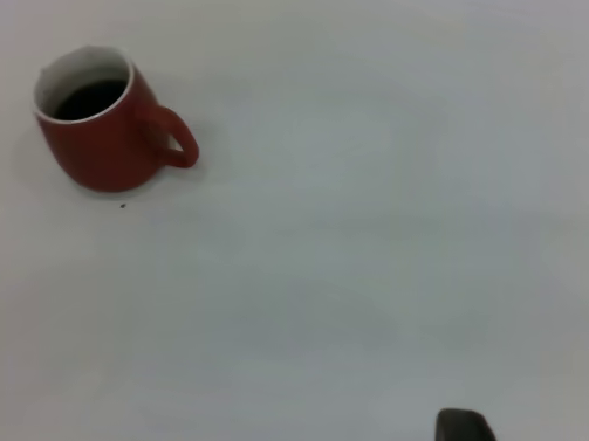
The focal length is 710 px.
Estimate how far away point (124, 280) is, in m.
0.552
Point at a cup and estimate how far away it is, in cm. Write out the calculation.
Location: (104, 135)
Opposite edges: (75, 50), (142, 184)
Size in the image = sqrt((142 - 75)^2 + (184 - 50)^2) = 150 px
Actual size ≈ 11.5 cm
Distance from the camera = focal length * actual size / size in the image = 710 * 11.5 / 150 = 54.4 cm
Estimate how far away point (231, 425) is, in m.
0.488
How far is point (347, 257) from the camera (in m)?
0.547
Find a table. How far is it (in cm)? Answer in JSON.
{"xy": [409, 247], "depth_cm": 54.7}
